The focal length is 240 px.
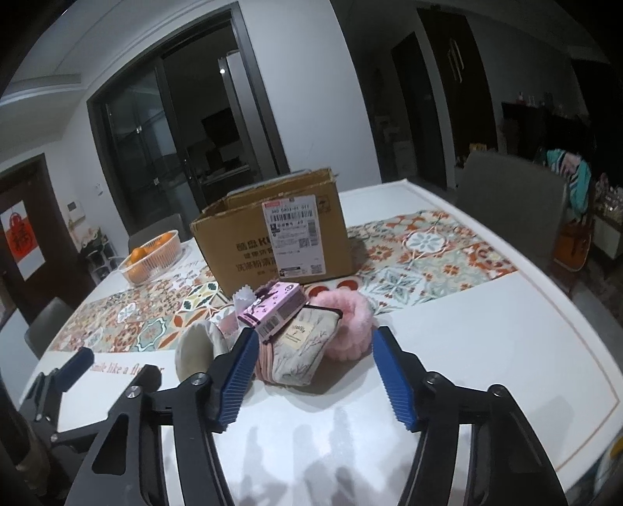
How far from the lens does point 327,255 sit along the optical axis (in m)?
0.353

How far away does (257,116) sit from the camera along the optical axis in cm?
137.8

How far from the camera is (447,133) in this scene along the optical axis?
2024mm

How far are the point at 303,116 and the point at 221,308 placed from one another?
1.369 m

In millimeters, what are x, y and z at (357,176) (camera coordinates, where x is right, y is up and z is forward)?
(283, 611, 1511)

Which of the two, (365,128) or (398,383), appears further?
(365,128)

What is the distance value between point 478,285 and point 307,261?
252mm

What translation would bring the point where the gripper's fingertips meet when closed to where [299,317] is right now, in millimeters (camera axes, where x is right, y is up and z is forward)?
(-18, -15, 122)

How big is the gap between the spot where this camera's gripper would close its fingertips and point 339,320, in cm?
7.9

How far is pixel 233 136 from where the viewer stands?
3.154 m

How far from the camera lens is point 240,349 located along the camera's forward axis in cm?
9.9

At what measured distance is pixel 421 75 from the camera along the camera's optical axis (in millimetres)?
1957

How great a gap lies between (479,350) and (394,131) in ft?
12.456

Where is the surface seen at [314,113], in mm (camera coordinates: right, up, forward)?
(-1, 971, 1286)

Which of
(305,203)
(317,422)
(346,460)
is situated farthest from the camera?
(305,203)

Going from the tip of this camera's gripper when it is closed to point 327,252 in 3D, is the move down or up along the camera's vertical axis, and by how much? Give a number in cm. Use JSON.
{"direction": "up", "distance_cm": 5.9}

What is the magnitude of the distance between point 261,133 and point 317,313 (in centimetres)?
160.7

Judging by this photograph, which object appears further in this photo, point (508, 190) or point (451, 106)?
point (451, 106)

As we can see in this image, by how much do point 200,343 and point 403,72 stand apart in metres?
3.710

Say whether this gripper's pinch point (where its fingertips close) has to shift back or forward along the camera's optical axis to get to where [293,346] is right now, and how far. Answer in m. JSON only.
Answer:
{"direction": "forward", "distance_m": 0.088}

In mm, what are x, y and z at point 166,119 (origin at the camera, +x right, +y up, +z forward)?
(-1106, 1113, 1280)

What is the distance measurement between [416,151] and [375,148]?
7.219 feet

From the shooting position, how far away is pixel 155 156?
4.747ft

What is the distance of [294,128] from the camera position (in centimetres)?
133.5

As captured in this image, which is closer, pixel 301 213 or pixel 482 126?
pixel 301 213

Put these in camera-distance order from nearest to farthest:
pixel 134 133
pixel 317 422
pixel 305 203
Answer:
pixel 317 422
pixel 305 203
pixel 134 133

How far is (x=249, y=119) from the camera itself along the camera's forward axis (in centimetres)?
142.8
